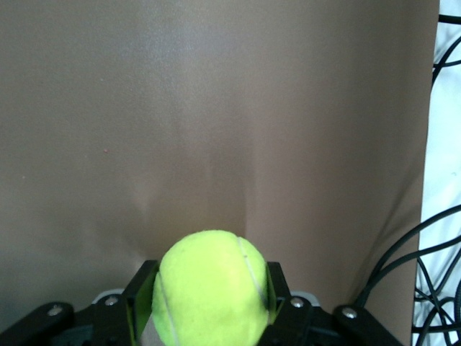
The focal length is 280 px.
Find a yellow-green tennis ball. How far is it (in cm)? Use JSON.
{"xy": [210, 295], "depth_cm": 12.5}
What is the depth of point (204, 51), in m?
0.167
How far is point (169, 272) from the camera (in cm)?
13.6
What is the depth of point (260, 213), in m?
0.188
